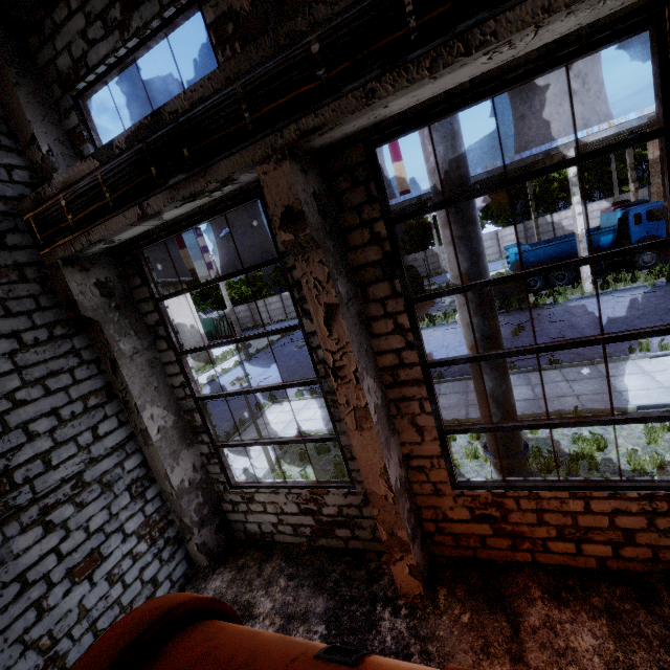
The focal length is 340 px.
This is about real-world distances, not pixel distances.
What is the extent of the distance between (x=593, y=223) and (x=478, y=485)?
46583 millimetres

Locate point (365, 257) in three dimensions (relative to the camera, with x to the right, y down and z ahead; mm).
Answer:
(422, -1066, 4578)

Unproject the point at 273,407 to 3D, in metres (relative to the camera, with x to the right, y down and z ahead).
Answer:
(-2.91, 3.46, 15.94)

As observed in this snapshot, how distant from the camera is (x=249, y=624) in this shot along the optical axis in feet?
18.2

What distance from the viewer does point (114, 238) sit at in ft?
16.5

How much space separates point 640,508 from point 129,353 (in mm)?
8057

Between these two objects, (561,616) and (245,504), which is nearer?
(561,616)

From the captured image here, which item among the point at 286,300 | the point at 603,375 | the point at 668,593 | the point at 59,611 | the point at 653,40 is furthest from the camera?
the point at 286,300

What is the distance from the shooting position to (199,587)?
21.5 feet

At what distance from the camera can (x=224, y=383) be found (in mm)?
23078

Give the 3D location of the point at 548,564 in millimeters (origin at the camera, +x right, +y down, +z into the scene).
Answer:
(3175, 3424, 4992)

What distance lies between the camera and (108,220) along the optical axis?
4.77 m

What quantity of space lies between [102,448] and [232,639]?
3.98m

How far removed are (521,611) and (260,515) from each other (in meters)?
4.74

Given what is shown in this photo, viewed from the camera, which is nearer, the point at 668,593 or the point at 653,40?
the point at 653,40

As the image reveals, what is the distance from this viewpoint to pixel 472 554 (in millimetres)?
5402

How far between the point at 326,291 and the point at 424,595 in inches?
185

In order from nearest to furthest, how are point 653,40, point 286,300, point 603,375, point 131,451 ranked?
point 653,40
point 131,451
point 603,375
point 286,300

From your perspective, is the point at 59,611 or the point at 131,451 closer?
the point at 59,611

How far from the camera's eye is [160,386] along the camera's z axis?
21.3 feet

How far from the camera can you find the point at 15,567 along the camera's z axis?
14.8 ft

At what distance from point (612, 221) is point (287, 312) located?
35955mm

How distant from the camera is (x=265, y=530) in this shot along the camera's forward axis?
277 inches
